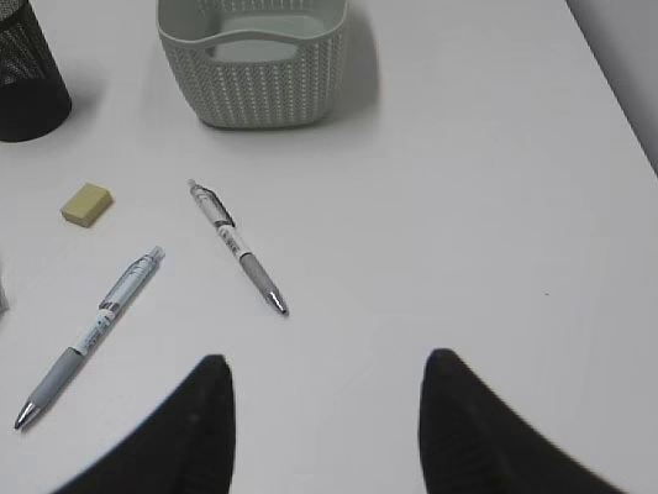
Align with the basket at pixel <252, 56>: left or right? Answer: With the gripper as reference, the basket at pixel <252, 56> sits to the left.
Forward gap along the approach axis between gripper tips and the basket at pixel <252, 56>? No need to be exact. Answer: In the pointing direction, the distance still to close between the jaws and the basket at pixel <252, 56> is 16 inches.
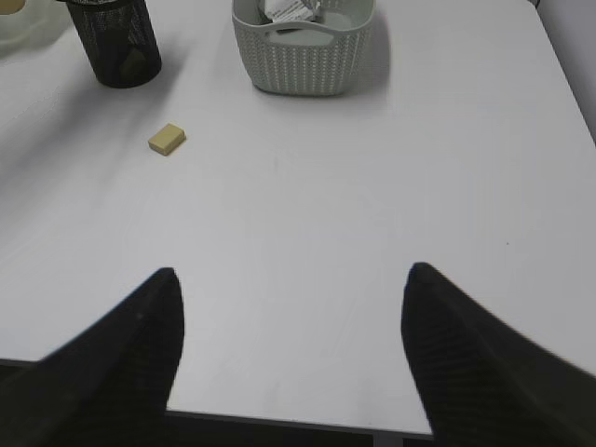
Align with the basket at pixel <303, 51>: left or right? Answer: With the gripper as reference, the basket sits to the right.
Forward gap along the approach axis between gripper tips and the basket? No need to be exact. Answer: In the pointing direction, the distance still to close between the jaws and the basket is 15 inches.
